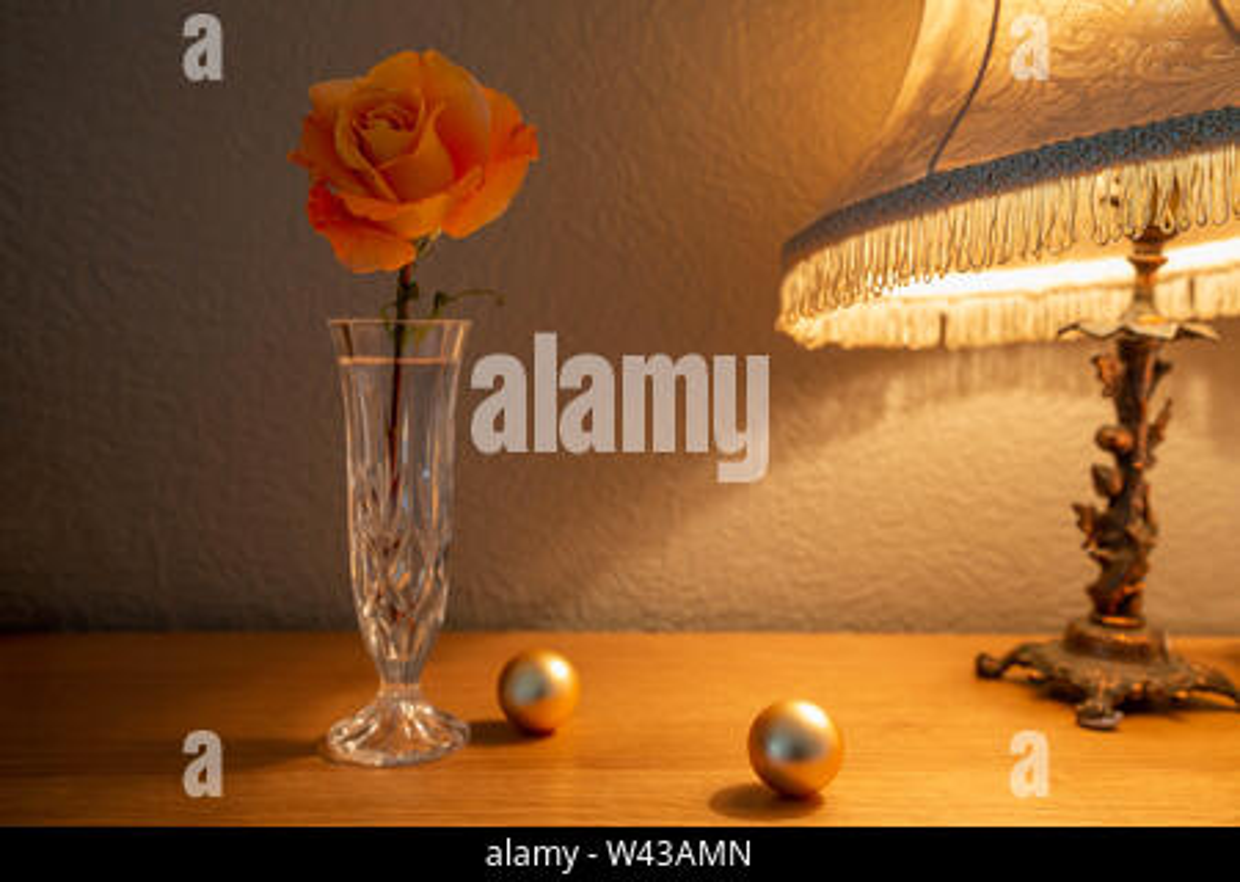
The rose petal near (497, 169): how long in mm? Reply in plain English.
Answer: About 58 millimetres, I think.
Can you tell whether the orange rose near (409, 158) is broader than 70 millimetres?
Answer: yes
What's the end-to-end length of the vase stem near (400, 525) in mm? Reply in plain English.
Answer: I'd put the vase stem near (400, 525) at 194 millimetres.
